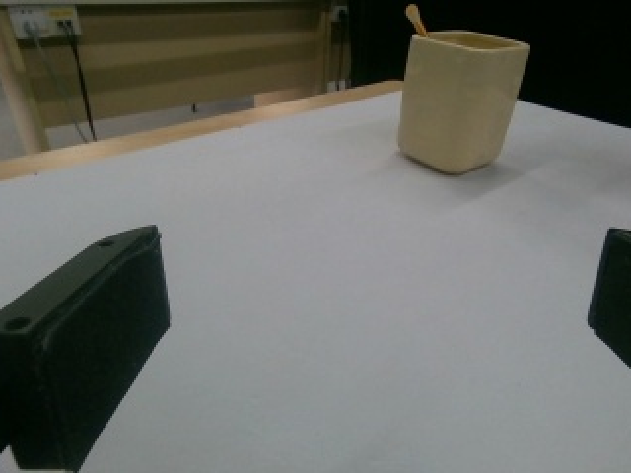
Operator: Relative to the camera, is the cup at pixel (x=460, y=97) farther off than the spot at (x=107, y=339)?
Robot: yes
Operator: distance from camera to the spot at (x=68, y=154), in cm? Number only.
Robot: 45.3
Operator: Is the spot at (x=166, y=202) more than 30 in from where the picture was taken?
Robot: no
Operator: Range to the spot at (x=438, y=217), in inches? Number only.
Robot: 13.0
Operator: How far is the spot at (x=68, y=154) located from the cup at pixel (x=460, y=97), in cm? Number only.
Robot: 39.2
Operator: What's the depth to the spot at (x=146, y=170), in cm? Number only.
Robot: 38.1
